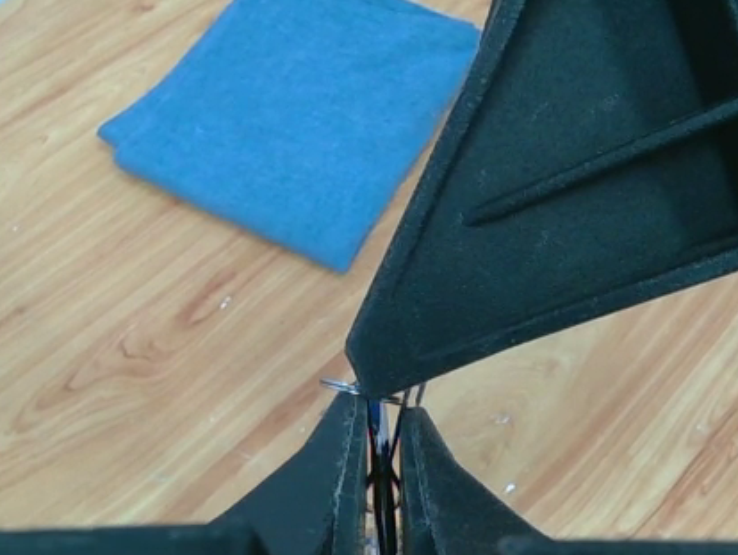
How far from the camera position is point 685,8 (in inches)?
4.48

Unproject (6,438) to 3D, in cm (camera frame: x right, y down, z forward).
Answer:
(-22.1, 9.8, 42.2)

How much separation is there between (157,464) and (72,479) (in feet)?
0.167

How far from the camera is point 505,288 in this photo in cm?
12.4

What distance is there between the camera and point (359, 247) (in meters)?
0.474

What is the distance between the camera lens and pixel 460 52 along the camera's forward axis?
0.542 m

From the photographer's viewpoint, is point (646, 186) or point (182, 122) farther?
point (182, 122)

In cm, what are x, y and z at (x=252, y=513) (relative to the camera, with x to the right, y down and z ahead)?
(-1.4, 2.9, 8.3)

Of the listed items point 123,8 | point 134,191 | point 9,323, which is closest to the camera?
point 9,323

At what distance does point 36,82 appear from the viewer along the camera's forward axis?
0.560 meters

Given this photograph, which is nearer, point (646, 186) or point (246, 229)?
point (646, 186)

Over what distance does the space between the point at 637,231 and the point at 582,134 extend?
19 mm

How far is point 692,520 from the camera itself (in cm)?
39.5

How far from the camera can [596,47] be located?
0.386 feet

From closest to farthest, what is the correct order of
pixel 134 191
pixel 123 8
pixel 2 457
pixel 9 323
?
1. pixel 2 457
2. pixel 9 323
3. pixel 134 191
4. pixel 123 8

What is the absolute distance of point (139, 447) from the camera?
1.373 feet

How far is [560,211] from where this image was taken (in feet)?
0.399

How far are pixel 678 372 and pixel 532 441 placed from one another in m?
0.110

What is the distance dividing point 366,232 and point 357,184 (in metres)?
0.036

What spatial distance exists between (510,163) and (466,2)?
20.89 inches

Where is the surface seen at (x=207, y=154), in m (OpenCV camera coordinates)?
(-0.115, -0.087, 0.506)

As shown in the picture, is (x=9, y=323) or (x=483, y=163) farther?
(x=9, y=323)

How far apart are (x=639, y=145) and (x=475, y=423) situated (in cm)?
32.9
